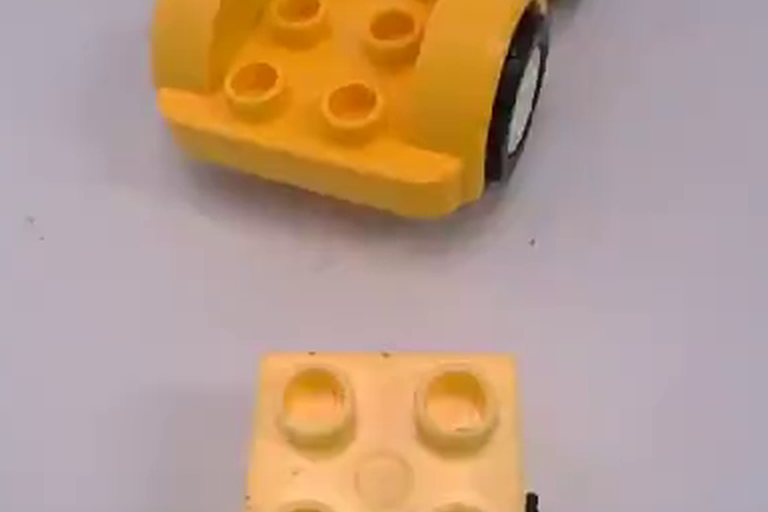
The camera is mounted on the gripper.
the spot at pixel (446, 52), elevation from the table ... 3.0 cm
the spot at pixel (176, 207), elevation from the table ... 0.0 cm
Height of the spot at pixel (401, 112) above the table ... 2.1 cm
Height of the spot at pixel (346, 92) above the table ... 2.3 cm
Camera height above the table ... 11.0 cm
